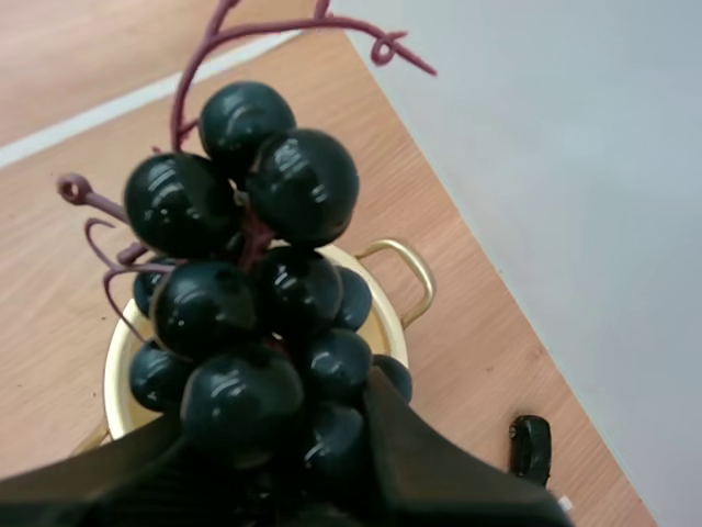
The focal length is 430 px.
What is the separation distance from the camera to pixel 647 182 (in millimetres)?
285

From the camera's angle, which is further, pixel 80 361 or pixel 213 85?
pixel 213 85

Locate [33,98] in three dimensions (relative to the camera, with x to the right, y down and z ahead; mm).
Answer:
(-226, -120, 297)

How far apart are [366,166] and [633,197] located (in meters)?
0.19

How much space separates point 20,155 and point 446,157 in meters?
0.32

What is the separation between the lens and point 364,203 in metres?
0.34

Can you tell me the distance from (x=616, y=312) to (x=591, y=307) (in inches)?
0.69

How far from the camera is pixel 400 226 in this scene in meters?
0.35

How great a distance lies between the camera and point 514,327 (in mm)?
361

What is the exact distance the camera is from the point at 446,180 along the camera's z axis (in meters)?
0.36

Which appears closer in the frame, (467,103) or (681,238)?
(681,238)

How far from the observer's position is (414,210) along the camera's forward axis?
35.5cm

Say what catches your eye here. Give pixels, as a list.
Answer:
- grapes (247,318)
- pot (389,302)

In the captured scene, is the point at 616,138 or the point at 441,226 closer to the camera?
the point at 616,138

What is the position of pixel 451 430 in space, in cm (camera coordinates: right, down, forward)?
(7.7, 12.8, 33.3)

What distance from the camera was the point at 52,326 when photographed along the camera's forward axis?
27.8cm

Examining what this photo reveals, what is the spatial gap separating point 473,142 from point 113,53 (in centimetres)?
28.5

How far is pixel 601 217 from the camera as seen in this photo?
0.30m
